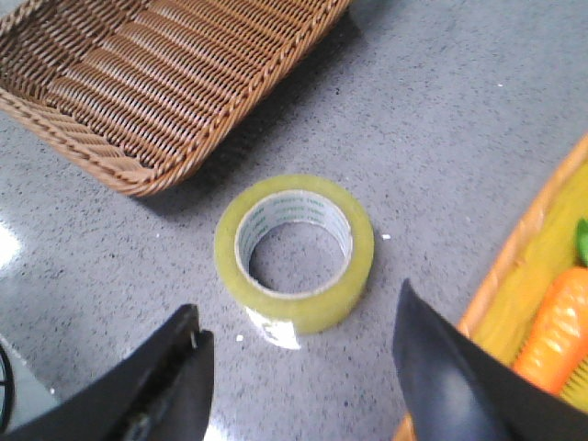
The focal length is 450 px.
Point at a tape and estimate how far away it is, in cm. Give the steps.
Location: (290, 197)
Edges: (237, 301), (357, 202)
Size in pixels = sqrt((357 - 237)^2 + (301 - 202)^2) = 156 px
True size: about 10.9 cm
Distance from the camera = focal length * true size / size in pixels = 450 * 10.9 / 156 = 31.4 cm
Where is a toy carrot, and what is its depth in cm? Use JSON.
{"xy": [556, 346], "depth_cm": 27.9}
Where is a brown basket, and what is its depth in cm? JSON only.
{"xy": [133, 86], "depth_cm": 43.0}
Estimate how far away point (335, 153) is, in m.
0.400
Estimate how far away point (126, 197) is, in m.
0.391
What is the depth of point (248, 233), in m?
0.339
